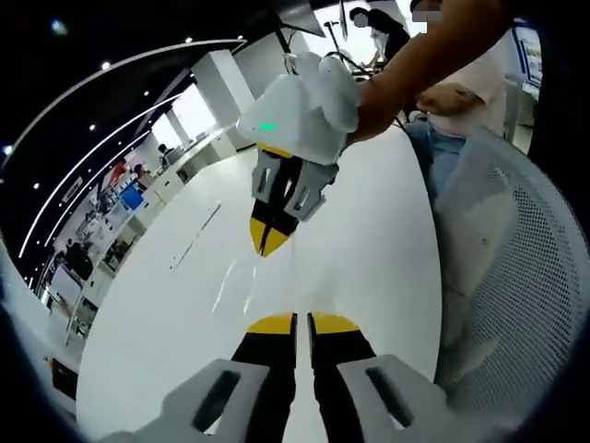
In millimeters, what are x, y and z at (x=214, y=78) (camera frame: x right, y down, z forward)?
(-1916, -3195, 3117)

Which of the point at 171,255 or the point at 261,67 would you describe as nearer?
the point at 171,255

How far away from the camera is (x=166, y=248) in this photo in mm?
570

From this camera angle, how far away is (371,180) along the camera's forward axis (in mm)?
404

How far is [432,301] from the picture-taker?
18.6cm

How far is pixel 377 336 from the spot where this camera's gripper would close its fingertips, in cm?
13.8

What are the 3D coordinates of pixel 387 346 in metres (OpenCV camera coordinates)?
(0.098, 0.139, 0.174)

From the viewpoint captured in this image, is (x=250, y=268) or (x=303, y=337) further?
(x=250, y=268)

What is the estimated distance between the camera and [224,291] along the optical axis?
33.2 centimetres

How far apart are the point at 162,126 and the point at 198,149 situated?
4238mm

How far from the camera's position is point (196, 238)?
52.4 cm

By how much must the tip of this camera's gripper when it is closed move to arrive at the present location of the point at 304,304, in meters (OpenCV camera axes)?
(0.007, 0.062, 0.136)

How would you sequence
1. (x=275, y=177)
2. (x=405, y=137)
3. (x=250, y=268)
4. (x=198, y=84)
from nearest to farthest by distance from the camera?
1. (x=275, y=177)
2. (x=250, y=268)
3. (x=405, y=137)
4. (x=198, y=84)

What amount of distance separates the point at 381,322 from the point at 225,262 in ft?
1.063

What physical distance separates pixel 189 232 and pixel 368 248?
555mm

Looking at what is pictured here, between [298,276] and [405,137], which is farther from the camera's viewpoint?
[405,137]

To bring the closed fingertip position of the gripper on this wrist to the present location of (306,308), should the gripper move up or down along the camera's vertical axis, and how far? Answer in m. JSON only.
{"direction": "down", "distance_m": 0.067}

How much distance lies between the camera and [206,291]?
34.8cm

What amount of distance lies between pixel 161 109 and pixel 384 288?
23.780 ft

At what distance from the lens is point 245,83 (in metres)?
3.544

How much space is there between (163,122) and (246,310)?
7206mm

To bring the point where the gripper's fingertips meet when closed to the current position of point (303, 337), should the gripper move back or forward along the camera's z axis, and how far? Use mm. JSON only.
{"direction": "forward", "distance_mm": 98}

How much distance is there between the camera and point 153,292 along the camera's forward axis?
0.421 m

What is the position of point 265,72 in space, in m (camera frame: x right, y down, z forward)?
(-0.869, -3.732, 3.709)

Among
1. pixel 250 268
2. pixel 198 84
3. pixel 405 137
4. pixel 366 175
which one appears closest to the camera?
pixel 250 268

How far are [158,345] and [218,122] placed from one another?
4.841 m

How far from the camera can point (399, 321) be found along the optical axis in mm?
190
